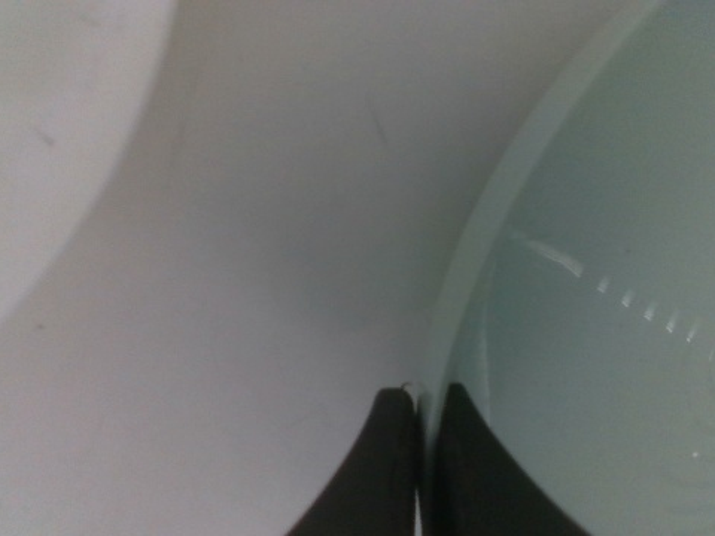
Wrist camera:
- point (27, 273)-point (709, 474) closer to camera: point (27, 273)
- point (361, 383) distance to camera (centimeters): 13.9
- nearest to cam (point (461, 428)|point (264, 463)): point (461, 428)
